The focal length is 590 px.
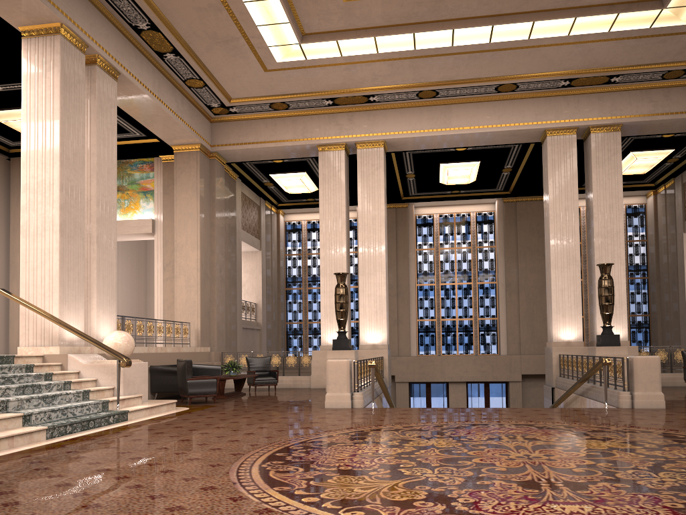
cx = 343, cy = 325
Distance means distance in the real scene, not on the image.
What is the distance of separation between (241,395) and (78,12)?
7811 millimetres

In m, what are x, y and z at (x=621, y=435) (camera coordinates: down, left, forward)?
(1.21, -3.05, 6.47)

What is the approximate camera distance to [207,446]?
610 cm

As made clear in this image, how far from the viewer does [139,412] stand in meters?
8.80

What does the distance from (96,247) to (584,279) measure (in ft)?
55.9

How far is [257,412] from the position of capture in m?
9.43

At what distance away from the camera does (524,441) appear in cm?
615

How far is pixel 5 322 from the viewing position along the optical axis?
16108 millimetres

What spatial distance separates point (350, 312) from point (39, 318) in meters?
8.09

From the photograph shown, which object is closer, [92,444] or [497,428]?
[92,444]

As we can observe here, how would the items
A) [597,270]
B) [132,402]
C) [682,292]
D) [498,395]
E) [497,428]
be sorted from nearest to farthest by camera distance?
[497,428] → [132,402] → [597,270] → [682,292] → [498,395]

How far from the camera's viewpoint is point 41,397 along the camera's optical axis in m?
7.53

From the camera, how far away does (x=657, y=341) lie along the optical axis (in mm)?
20402

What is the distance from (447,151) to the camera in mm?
16659

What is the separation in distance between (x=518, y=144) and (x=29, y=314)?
488 inches

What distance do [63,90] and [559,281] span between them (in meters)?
11.3

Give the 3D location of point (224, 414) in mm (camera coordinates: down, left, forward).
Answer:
(1378, 1823, 9101)

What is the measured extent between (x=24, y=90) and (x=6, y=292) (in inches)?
136

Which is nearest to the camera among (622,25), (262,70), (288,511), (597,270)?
(288,511)

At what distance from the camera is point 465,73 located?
538 inches

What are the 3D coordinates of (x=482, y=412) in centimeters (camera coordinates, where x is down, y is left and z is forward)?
(131, -209, 886)

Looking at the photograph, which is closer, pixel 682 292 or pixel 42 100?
pixel 42 100

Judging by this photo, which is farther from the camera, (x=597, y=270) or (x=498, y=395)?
(x=498, y=395)
